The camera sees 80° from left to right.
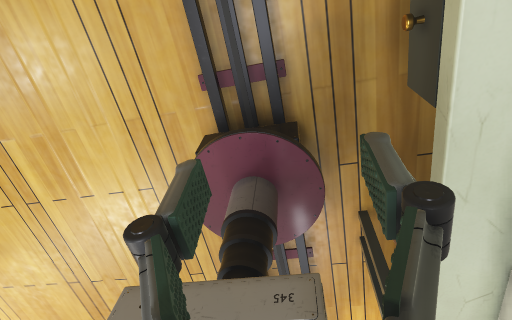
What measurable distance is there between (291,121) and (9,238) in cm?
162.4

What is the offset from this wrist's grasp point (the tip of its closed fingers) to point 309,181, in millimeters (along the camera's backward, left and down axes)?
(-841, -162, 63)

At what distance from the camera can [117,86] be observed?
1.17 m

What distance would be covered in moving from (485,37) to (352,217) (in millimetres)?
1169

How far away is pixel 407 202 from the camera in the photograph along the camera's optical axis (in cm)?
10.3

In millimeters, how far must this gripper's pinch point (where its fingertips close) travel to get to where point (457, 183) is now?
315

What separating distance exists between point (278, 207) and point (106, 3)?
0.90 metres

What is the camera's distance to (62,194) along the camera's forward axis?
1.46 meters

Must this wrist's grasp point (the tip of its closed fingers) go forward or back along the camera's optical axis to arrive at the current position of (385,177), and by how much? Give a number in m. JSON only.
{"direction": "back", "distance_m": 0.041}

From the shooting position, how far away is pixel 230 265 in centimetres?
71.4

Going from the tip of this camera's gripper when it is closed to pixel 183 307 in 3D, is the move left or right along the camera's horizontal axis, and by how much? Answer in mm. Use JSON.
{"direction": "left", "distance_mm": 37}

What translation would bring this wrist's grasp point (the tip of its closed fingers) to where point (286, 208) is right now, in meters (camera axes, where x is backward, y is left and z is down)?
(-0.902, -0.093, 0.160)

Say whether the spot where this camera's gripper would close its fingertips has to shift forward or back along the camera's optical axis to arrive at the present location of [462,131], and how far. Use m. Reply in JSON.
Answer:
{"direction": "forward", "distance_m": 0.181}

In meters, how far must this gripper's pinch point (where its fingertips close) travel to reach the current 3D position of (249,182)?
0.82

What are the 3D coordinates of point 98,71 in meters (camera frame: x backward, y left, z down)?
(-1.146, 0.589, -0.331)

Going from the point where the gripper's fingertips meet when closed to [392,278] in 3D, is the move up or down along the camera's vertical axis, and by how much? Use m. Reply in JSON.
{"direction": "down", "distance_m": 0.023}

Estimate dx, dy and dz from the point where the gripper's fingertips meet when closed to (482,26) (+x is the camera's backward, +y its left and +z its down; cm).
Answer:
(-13.0, -20.0, -13.2)

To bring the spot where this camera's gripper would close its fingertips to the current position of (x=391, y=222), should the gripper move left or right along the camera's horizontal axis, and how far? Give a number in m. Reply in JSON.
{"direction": "right", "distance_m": 0.039}

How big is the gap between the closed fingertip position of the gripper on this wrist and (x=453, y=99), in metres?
0.27

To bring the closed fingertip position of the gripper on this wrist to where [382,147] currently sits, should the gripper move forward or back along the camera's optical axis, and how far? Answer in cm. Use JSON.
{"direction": "back", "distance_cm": 2.2}
